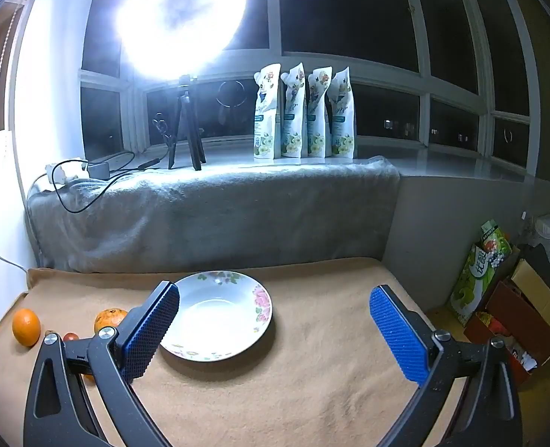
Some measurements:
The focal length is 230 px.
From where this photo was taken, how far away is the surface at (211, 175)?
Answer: 350 millimetres.
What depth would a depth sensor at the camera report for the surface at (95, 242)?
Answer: 341 millimetres.
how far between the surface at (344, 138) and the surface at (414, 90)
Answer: 955 millimetres.
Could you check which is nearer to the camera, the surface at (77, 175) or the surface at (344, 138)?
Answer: The surface at (77, 175).
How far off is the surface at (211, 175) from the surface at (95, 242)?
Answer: 269 millimetres.
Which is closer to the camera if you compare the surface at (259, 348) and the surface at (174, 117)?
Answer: The surface at (259, 348).
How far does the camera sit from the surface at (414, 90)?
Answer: 973 millimetres.
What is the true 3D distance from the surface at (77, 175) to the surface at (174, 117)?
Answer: 244 millimetres.
